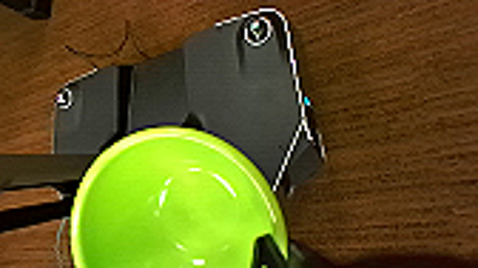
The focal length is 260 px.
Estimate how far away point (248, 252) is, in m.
0.152
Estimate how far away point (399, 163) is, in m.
0.649
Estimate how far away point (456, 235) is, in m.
0.572
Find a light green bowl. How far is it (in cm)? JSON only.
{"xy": [177, 206], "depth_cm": 16.4}
